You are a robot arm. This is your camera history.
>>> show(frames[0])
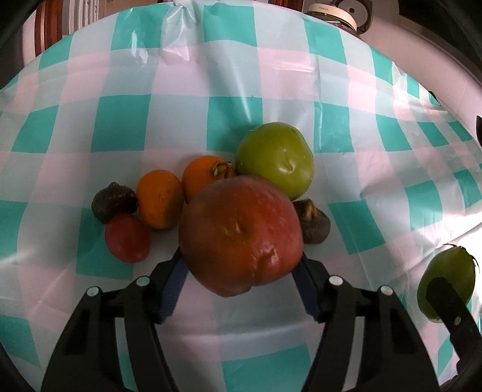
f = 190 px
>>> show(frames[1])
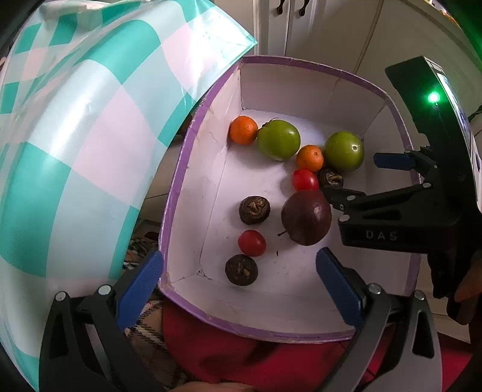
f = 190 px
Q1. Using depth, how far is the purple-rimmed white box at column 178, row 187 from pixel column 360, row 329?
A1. 16.0 centimeters

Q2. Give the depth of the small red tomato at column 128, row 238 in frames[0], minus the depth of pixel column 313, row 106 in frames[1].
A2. -17.4 centimeters

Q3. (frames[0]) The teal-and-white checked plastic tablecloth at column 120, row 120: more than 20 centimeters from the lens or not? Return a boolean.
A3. False

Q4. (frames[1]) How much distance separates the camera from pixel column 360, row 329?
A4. 4.4 centimeters

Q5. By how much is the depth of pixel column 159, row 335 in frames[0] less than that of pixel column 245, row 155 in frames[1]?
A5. 19.8 centimeters

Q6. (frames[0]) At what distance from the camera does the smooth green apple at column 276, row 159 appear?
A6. 11.5 centimeters

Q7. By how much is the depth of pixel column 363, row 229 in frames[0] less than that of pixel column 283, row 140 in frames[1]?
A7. 8.3 centimeters

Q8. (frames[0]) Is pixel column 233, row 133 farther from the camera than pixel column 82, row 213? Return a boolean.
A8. True

